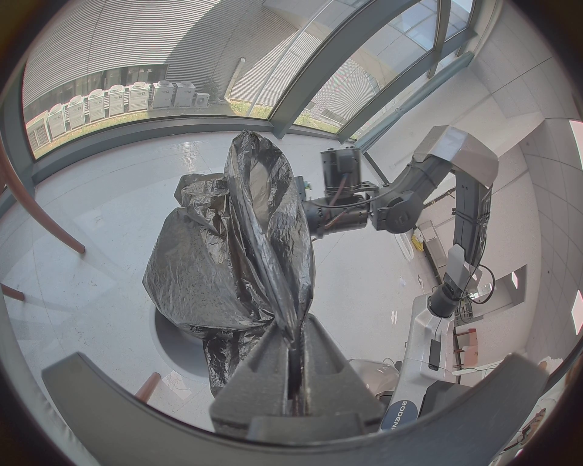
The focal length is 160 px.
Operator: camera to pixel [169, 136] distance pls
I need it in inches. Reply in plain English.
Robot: Along the camera's viewing axis, pixel [169, 136] is 21.7 inches out.
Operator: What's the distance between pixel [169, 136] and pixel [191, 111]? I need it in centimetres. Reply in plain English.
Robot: The real-world distance between pixel [169, 136] and pixel [191, 111] is approximately 17.2 centimetres.
